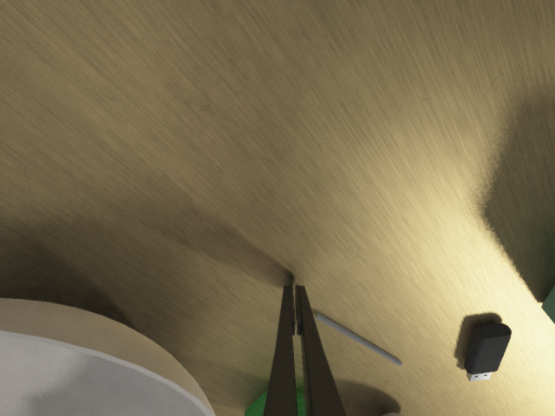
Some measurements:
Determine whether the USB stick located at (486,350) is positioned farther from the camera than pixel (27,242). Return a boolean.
true
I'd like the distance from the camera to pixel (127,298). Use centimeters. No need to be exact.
approximately 15 cm
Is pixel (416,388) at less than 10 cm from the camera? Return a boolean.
false
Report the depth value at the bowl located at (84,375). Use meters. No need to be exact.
approximately 0.18 m
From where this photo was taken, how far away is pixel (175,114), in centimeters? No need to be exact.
approximately 10 cm
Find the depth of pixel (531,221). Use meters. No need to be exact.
approximately 0.14 m
